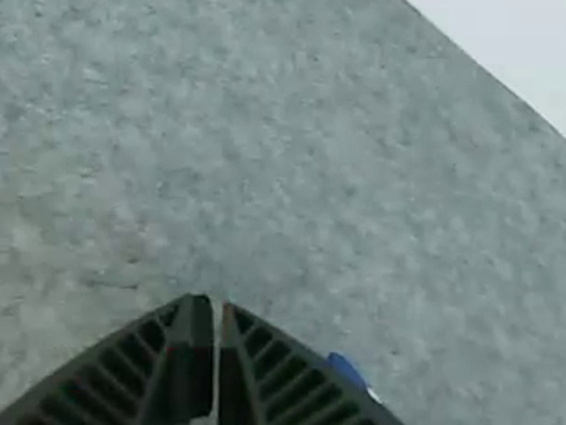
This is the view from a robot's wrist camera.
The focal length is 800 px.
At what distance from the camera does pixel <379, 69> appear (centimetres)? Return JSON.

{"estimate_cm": 45.8}

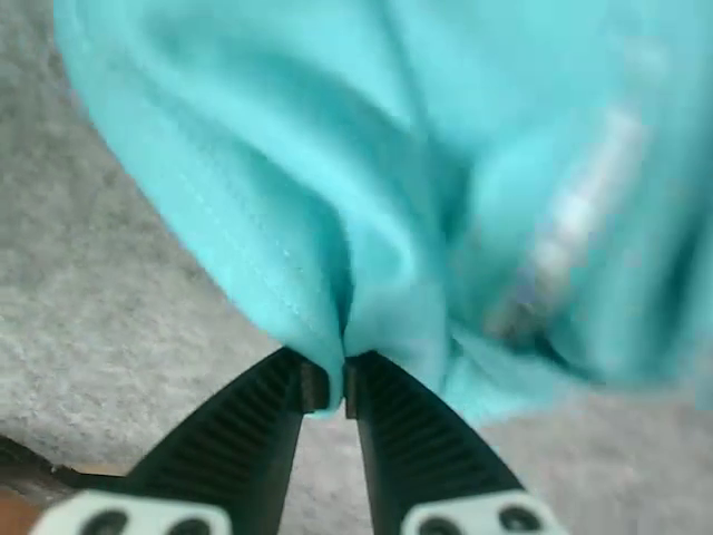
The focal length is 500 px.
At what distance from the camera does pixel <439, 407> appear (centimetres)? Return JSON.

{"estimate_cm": 10.3}

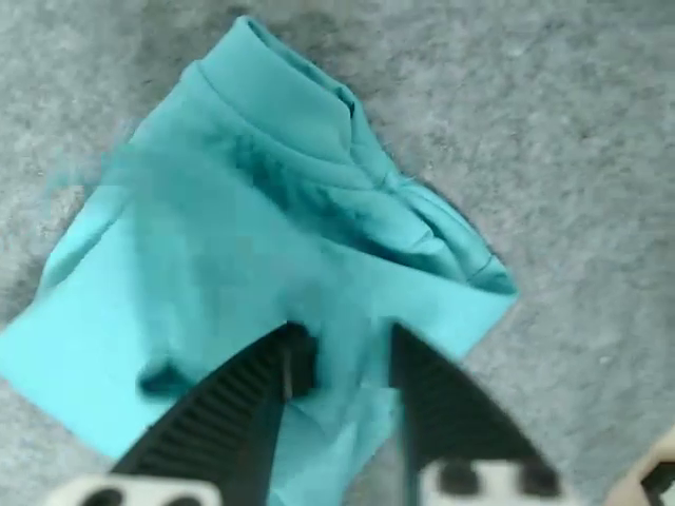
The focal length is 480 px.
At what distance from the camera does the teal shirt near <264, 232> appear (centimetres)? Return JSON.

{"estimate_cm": 13.7}

